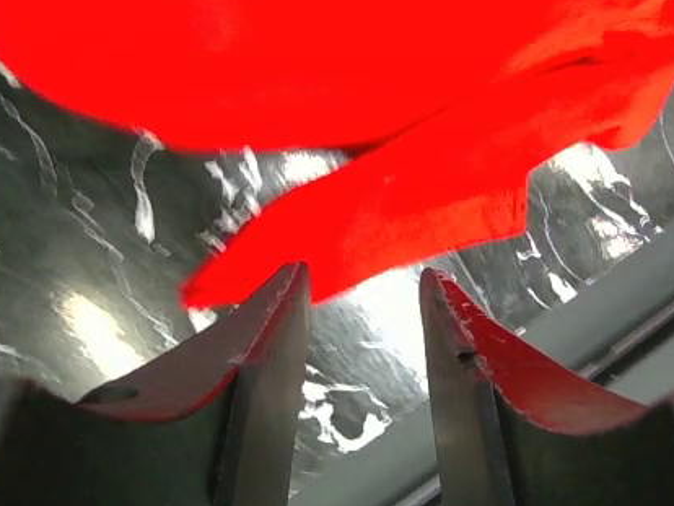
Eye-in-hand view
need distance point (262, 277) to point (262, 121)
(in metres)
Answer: Measured in 3D, the distance from point (262, 277) to point (262, 121) is 0.061 m.
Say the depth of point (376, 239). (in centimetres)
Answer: Looking through the camera, point (376, 239) is about 24.7 cm away.
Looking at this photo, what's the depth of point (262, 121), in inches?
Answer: Relative to the camera, point (262, 121) sits at a depth of 8.9 in.
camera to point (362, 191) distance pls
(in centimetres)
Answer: The depth of point (362, 191) is 24.1 cm.
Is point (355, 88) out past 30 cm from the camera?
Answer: Nope.
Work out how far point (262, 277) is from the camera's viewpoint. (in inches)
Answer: Point (262, 277) appears at a camera distance of 9.8 in.
